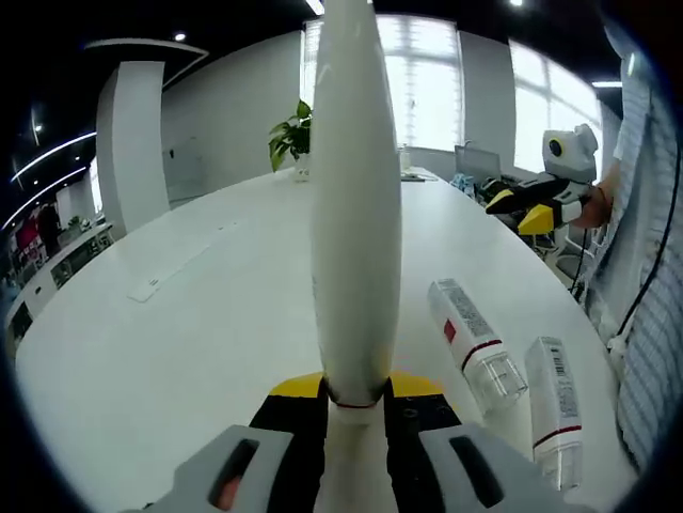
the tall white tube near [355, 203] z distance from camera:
6 centimetres
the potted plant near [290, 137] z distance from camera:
83 centimetres
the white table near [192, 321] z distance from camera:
18 centimetres
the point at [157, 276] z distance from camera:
26 centimetres
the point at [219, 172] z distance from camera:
229 centimetres
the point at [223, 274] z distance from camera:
26 centimetres
